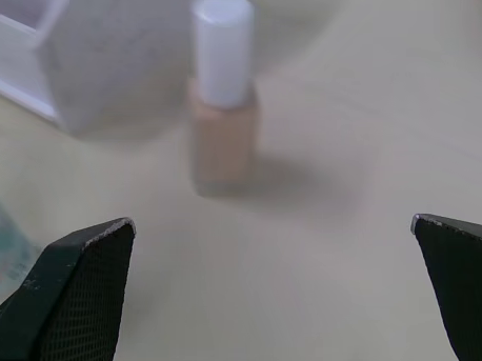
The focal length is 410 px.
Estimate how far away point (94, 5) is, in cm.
22.9
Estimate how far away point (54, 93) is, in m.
0.23
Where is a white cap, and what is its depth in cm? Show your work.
Location: (222, 14)
Endpoints: (196, 49), (252, 49)
Span in pixels = 252 − 196 = 56 px
True span ≈ 2.4 cm
Depth = focal length × true span / span in pixels = 410 × 2.4 / 56 = 17.6 cm
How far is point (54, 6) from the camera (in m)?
0.21
